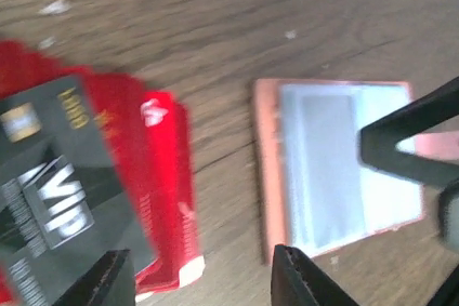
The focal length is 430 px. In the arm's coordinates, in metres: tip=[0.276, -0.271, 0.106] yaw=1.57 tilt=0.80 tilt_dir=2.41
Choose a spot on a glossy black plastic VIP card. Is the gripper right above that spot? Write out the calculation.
Glossy black plastic VIP card: pixel (49, 207)
Going straight down, the gripper lands at: (80, 233)
Offset right in the picture ~ -0.012 m
Offset up in the picture ~ 0.010 m
Picture right, in the arm's axes = (cos(yaw), sin(yaw)) = (cos(1.57), sin(1.57)) = (0.001, 1.000)
Picture up, in the arm's axes = (-sin(yaw), cos(yaw)) = (-1.000, 0.001)
Move = offset right * picture right + offset up * picture up = -0.012 * (0.001, 1.000) + 0.010 * (-1.000, 0.001) = (-0.010, -0.012) m
New position = tip + move = (0.276, -0.271) + (-0.010, -0.012) = (0.266, -0.283) m
Length of the move = sqrt((-0.010)**2 + (-0.012)**2) = 0.016 m
Lined up (within 0.02 m)? 0.016 < 0.02, so yes
